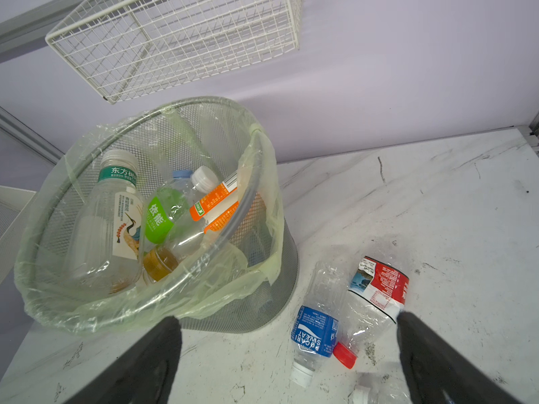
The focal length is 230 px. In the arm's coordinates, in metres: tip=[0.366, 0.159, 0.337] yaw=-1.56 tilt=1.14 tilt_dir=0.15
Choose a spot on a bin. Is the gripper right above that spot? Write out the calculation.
Bin: at (267, 304)
Where the gripper would land: (346, 366)
Offset right in the image: about -0.100 m
Offset up in the image: about 0.068 m
Image right, in the arm's axes = (cos(yaw), sin(yaw)) = (cos(-1.56), sin(-1.56)) = (0.011, -1.000)
Image up, in the arm's axes = (-sin(yaw), cos(yaw)) = (1.000, 0.011)
Move = offset right * image right + offset up * image up = -0.100 * (0.011, -1.000) + 0.068 * (1.000, 0.011) = (0.067, 0.101) m
New position = tip + move = (0.366, 0.159) + (0.067, 0.101) = (0.433, 0.260) m
Distance to move = sqrt(0.067^2 + 0.101^2) = 0.121 m
Lined up (within 0.02 m)? 0.121 >= 0.02, so no
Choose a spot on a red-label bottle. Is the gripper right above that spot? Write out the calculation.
Red-label bottle: at (379, 287)
Where the gripper would land: (346, 366)
Offset right in the image: about 0.065 m
Offset up in the image: about 0.094 m
Image right, in the arm's axes = (cos(yaw), sin(yaw)) = (cos(-1.56), sin(-1.56)) = (0.011, -1.000)
Image up, in the arm's axes = (-sin(yaw), cos(yaw)) = (1.000, 0.011)
Move = offset right * image right + offset up * image up = 0.065 * (0.011, -1.000) + 0.094 * (1.000, 0.011) = (0.095, -0.064) m
New position = tip + move = (0.366, 0.159) + (0.095, -0.064) = (0.461, 0.095) m
Distance to move = sqrt(0.095^2 + (-0.064)^2) = 0.115 m
Lined up (within 0.02 m)? 0.115 >= 0.02, so no
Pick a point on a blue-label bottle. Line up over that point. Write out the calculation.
Blue-label bottle: at (313, 333)
Where the gripper would land: (346, 366)
Offset right in the image: about -0.037 m
Offset up in the image: about 0.034 m
Image right, in the arm's axes = (cos(yaw), sin(yaw)) = (cos(-1.56), sin(-1.56)) = (0.011, -1.000)
Image up, in the arm's axes = (-sin(yaw), cos(yaw)) = (1.000, 0.011)
Move = offset right * image right + offset up * image up = -0.037 * (0.011, -1.000) + 0.034 * (1.000, 0.011) = (0.034, 0.037) m
New position = tip + move = (0.366, 0.159) + (0.034, 0.037) = (0.400, 0.196) m
Distance to move = sqrt(0.034^2 + 0.037^2) = 0.050 m
Lined up to begin with (within 0.02 m)? 0.050 >= 0.02, so no
